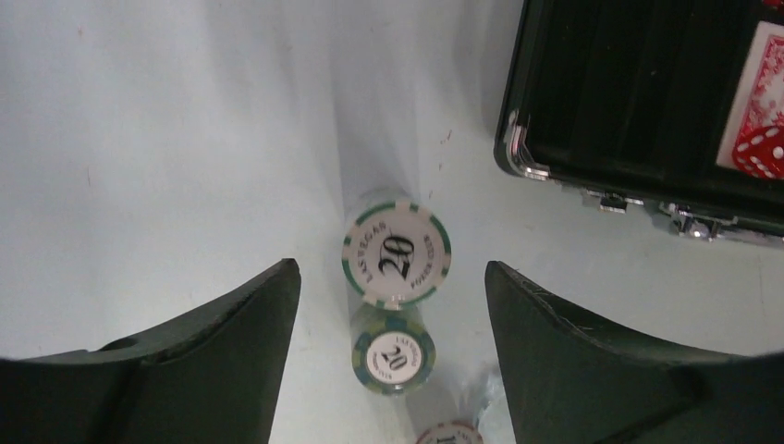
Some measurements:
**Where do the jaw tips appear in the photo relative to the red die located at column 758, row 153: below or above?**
In the photo, the jaw tips are below the red die located at column 758, row 153.

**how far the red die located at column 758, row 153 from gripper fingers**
It measures 6.8 inches.

